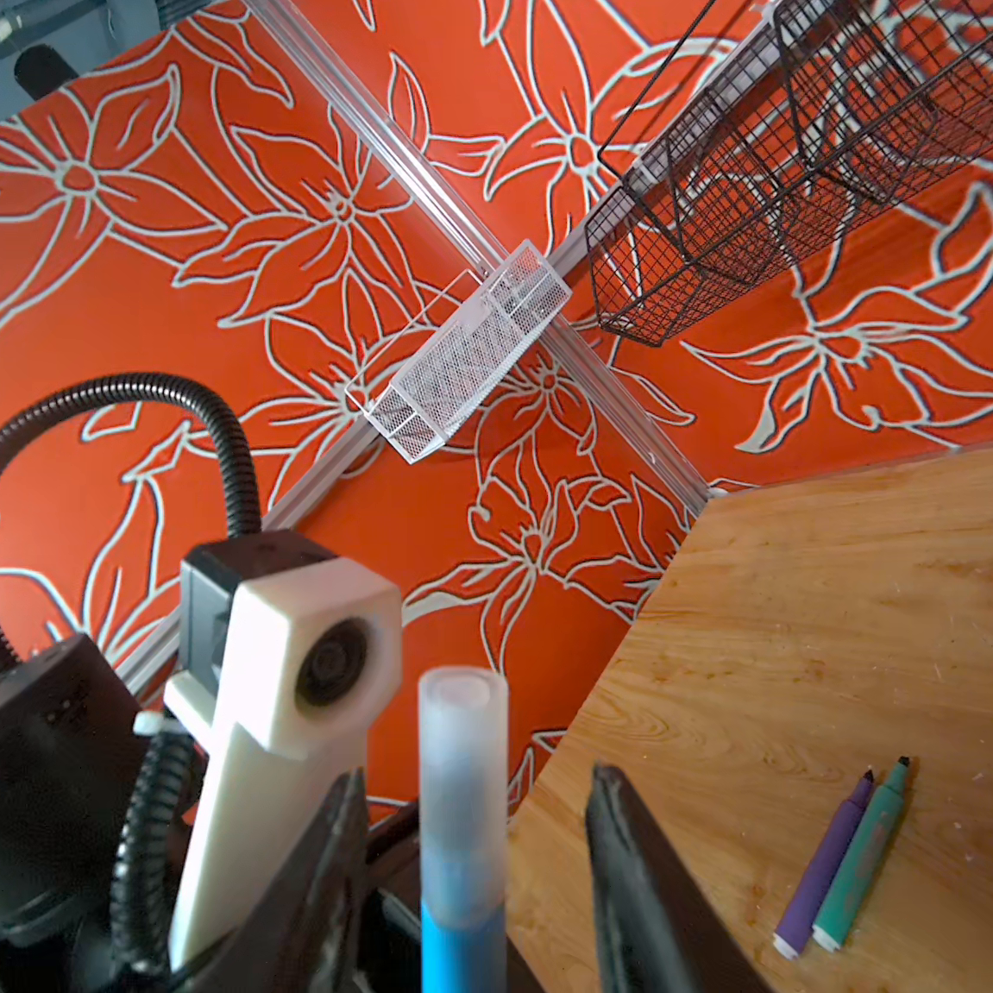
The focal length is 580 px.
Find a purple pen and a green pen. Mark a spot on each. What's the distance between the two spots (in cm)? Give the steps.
Purple pen: at (794, 930), depth ≈ 35.9 cm
Green pen: at (857, 869), depth ≈ 35.7 cm
Difference in the image plane ≈ 5.3 cm
Depth difference = 35.9 − 35.7 = 0.2 cm
Straight-line distance = √(difference in the image plane² + depth difference²) = √(5.3² + 0.2²) = 5.3 cm
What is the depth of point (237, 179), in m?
0.74
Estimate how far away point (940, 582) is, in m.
0.47
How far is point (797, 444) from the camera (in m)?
0.71
